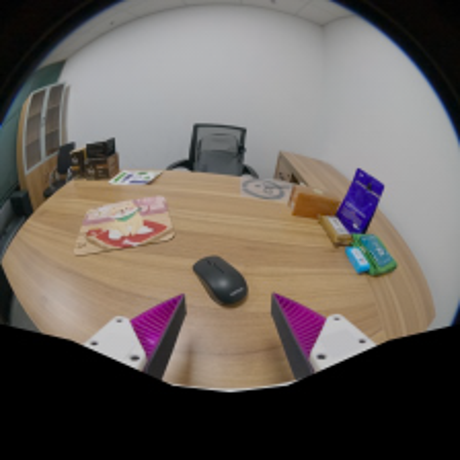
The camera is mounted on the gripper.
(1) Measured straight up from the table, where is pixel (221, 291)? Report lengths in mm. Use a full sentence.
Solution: Measured up from the table, pixel (221, 291) is at 25mm.
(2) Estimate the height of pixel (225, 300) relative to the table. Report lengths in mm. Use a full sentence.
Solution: Relative to the table, the height of pixel (225, 300) is 16mm.
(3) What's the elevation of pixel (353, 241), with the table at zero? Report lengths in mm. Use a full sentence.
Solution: Pixel (353, 241) is 17mm above the table.
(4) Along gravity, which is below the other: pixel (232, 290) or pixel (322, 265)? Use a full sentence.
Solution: The one that's lower is pixel (322, 265).
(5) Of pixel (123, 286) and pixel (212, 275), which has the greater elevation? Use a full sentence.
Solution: The one that's higher is pixel (212, 275).
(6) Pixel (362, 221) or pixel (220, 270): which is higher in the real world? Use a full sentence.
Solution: The one that's higher is pixel (362, 221).
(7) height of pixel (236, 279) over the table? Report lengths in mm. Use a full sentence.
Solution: Measured up from the table, pixel (236, 279) is at 32mm.
